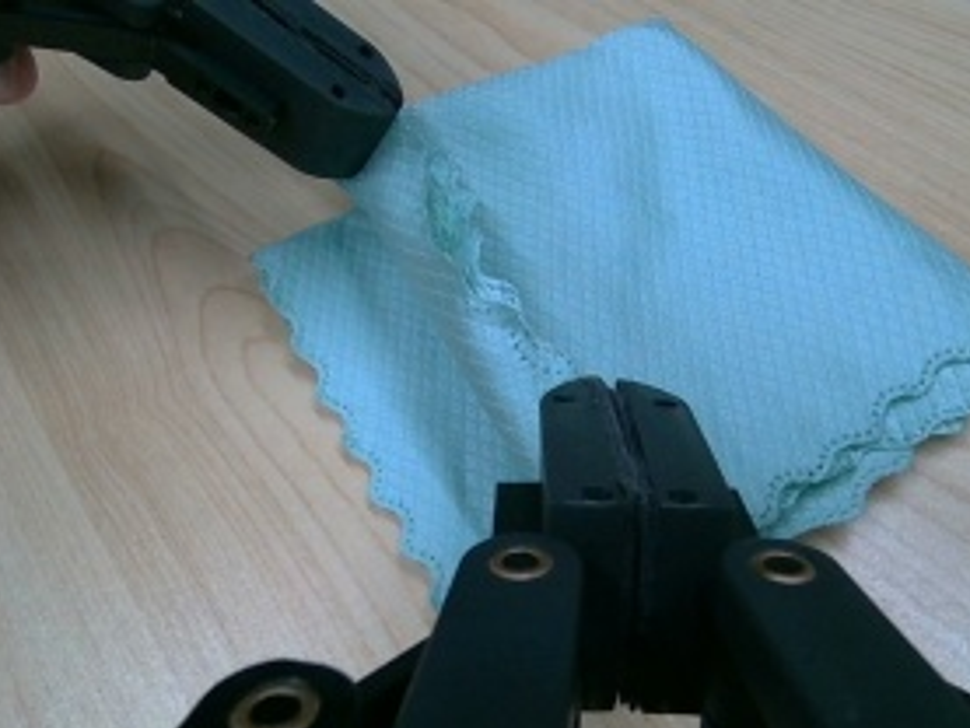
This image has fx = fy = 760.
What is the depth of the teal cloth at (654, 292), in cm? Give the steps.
Actual size ≈ 12.1 cm
Endpoints: (380, 503), (828, 160)
Apparent size = √((828 − 380)² + (503 − 160)²) = 564 px
Distance = focal length × actual size / apparent size = 760 × 12.1 / 564 = 16.3 cm
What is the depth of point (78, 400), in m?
0.170
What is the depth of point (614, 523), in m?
0.077
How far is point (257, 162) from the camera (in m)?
0.208
